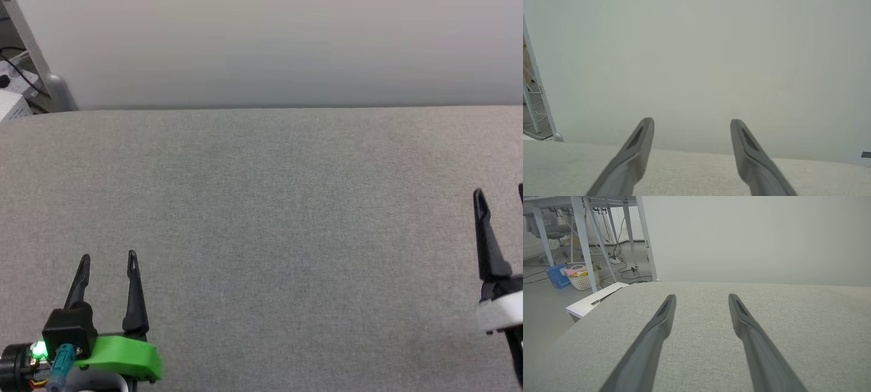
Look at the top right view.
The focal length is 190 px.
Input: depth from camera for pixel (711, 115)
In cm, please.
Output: 64.3
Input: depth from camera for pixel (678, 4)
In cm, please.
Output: 55.5
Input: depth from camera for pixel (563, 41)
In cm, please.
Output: 66.4
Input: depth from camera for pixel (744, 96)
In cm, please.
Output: 60.4
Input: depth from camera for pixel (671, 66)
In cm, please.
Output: 61.7
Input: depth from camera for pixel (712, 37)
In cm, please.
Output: 56.6
